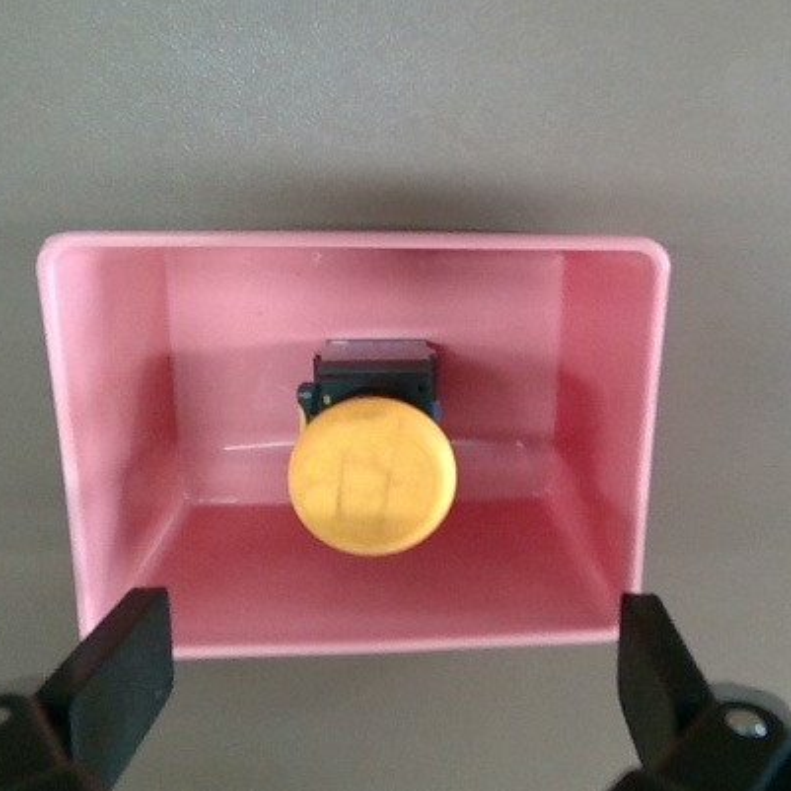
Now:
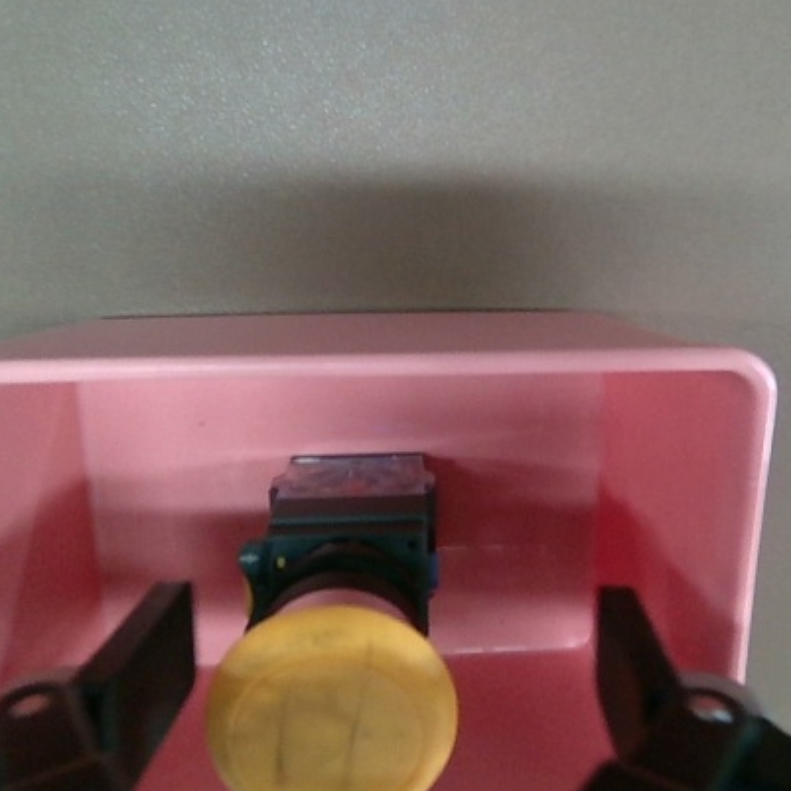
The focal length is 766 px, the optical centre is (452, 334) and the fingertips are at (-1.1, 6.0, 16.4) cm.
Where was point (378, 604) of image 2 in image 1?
[404, 402]
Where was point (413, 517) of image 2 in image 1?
[421, 371]
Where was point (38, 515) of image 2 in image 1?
[144, 370]
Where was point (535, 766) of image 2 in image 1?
[512, 566]
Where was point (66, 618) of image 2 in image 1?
[159, 451]
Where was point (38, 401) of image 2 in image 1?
[145, 286]
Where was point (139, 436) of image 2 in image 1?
[210, 322]
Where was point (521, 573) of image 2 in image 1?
[499, 441]
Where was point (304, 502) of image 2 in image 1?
[340, 361]
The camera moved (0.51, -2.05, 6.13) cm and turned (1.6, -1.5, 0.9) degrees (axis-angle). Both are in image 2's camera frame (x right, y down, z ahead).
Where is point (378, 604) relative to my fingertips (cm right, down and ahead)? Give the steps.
In image 1: (404, 402)
Lens distortion: small
With the camera's turn undone = (404, 402) rotated by (-1.6, 1.5, -0.9) degrees = (425, 424)
Shift in y = 424 - 604 = -180 px
Pixels from centre = 424 - 334 = 90 px
Depth = (focal length * move down - pixels from centre * move ahead) / shift = (766 * (-2.05) - 90 * 6.13) / (-180) = (-1570.3 - 551.7) / (-180) = -2122 / (-180) = 11.8 cm
Right of the camera = (x - centre x) * depth / focal length = (378 - 452) * 11.8 / 766 = -1.1 cm
Down from the camera = (y - centre y) * depth / focal length = (604 - 334) * 11.8 / 766 = 4.2 cm
From the fingertips = (right, down, depth) - fingertips = (-1.1, 4.2, 11.8) - (-1.1, 6.0, 16.4) = (0.0, -1.8, -4.6) cm
Between the fingers? no
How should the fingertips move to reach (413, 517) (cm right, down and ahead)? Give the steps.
In image 1: (421, 371)
Lens distortion: small
With the camera's turn undone = (421, 371) rotated by (-1.6, 1.5, -0.9) degrees = (442, 393)
Shift in y = 393 - 517 = -124 px
Pixels from centre = 393 - 334 = 59 px
Depth = (focal length * move down - pixels from centre * move ahead) / shift = (766 * (-2.05) - 59 * 6.13) / (-124) = (-1570.3 - 361.67) / (-124) = -1931.97 / (-124) = 15.6 cm
Right of the camera = (x - centre x) * depth / focal length = (413 - 452) * 15.6 / 766 = -0.8 cm
Down from the camera = (y - centre y) * depth / focal length = (517 - 334) * 15.6 / 766 = 3.7 cm
From the fingertips = (right, down, depth) - fingertips = (-0.8, 3.7, 15.6) - (-1.1, 6.0, 16.4) = (0.3, -2.3, -0.8) cm
Between the fingers? no
